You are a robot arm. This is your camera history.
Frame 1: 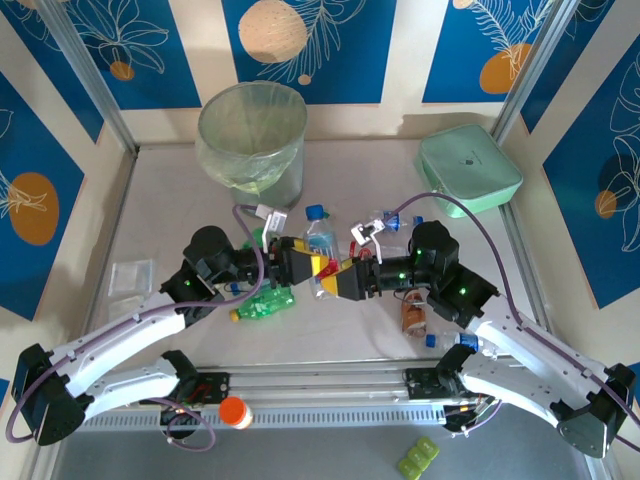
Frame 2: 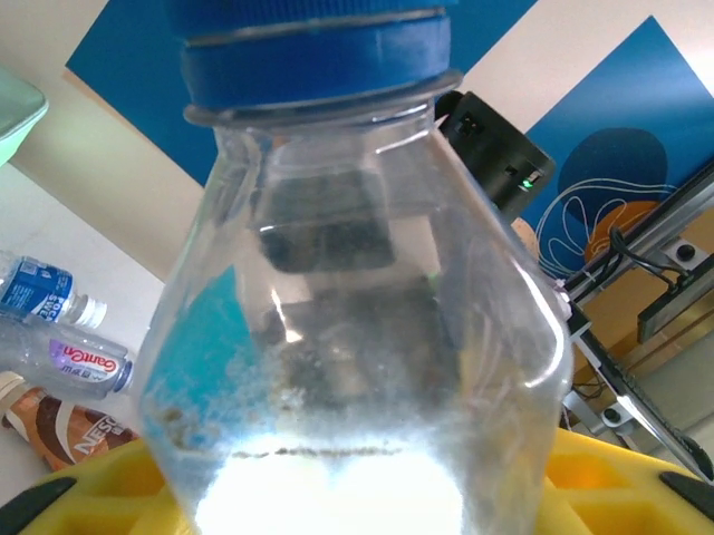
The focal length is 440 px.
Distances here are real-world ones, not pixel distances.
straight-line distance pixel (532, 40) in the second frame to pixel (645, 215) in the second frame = 32.6 centimetres
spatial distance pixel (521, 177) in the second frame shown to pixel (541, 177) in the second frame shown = 1.4 centimetres
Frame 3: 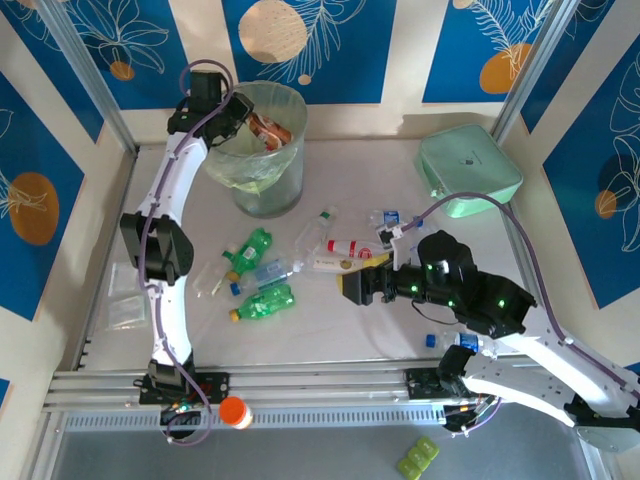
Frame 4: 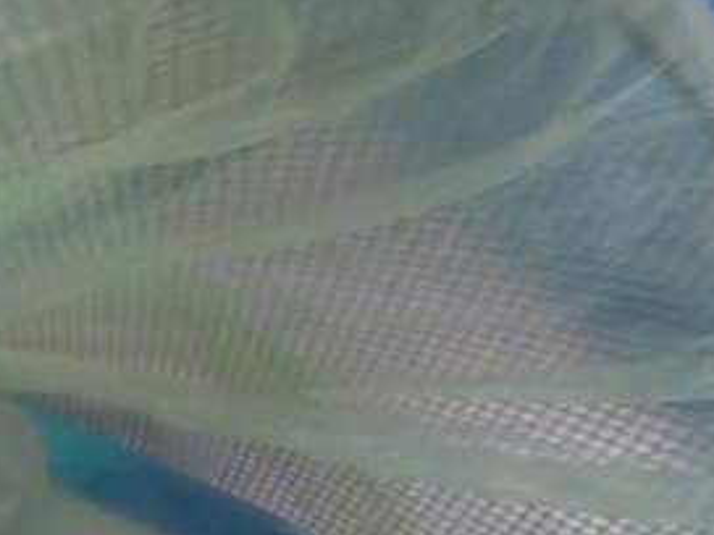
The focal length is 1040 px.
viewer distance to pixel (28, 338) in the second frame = 38.8 centimetres
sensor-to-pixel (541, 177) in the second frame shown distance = 20.7 centimetres
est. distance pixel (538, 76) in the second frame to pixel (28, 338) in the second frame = 68.6 centimetres
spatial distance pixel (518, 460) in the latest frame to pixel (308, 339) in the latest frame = 4.5 centimetres
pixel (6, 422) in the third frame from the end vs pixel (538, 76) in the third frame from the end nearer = pixel (6, 422) in the third frame from the end
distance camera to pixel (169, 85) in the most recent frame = 12.6 centimetres
